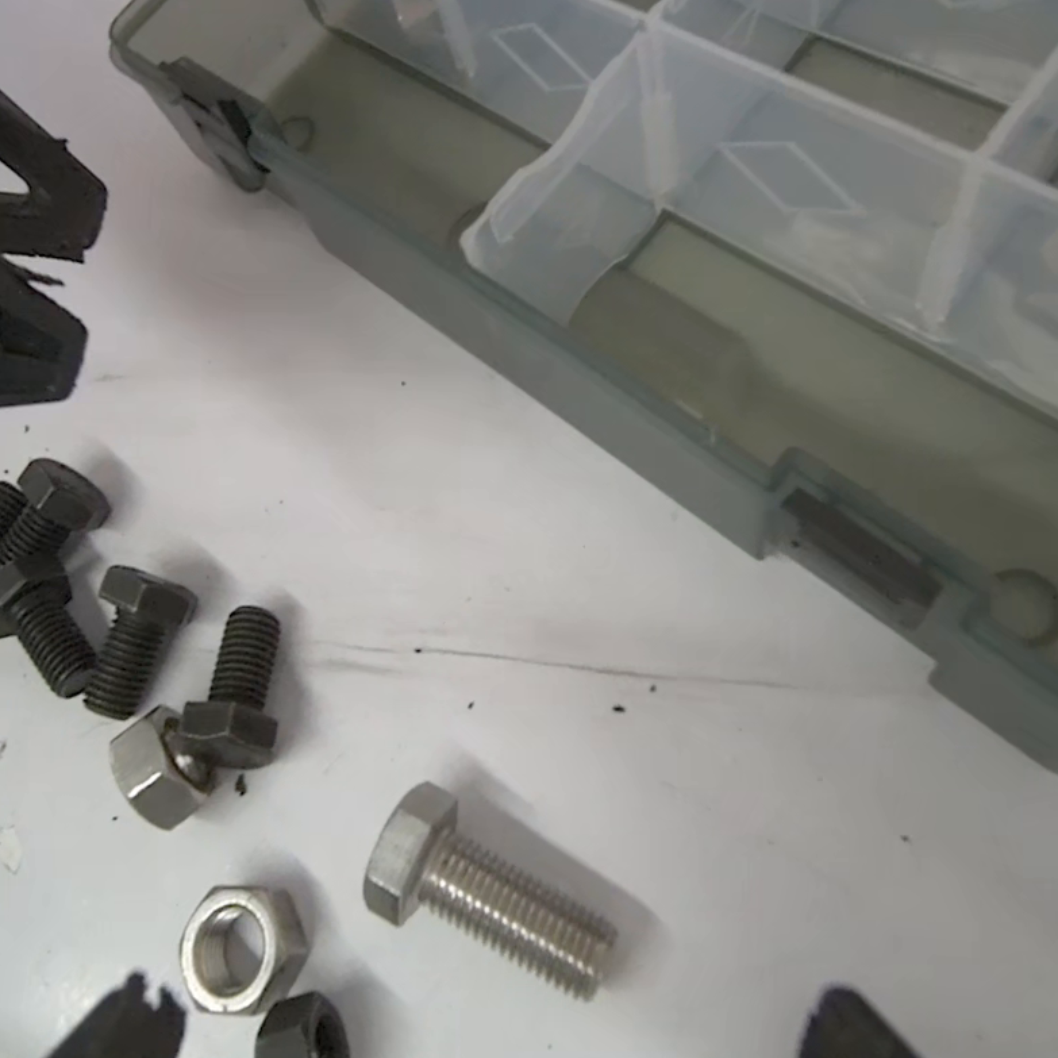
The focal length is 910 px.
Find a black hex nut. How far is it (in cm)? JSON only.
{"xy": [301, 1051], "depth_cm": 17.5}
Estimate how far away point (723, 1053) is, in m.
0.174
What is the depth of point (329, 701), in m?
0.222
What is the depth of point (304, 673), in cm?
22.6
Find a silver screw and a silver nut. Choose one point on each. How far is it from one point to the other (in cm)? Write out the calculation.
Silver screw: at (427, 865), depth ≈ 18.2 cm
Silver nut: at (238, 905), depth ≈ 19.7 cm
Offset in the image plane ≈ 4.4 cm
Depth offset = 19.7 - 18.2 = 1.5 cm
Straight-line distance = √(offset in the image plane² + depth offset²) = √(4.4² + 1.5²) = 4.6 cm
